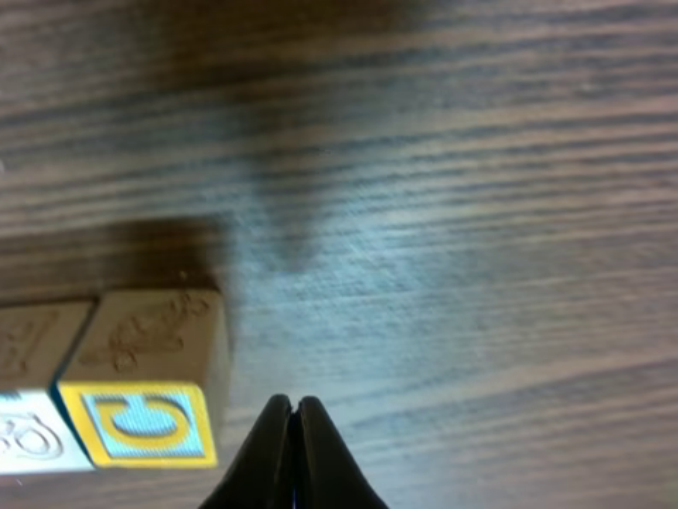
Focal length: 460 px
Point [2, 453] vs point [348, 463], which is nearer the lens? Point [348, 463]
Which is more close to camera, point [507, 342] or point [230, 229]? Point [230, 229]
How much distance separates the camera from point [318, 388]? 5.4 in
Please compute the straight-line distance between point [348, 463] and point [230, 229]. 2.3 in
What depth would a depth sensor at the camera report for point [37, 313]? 4.3 in
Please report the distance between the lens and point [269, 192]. 3.9 in
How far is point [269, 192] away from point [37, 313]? 2.7 in
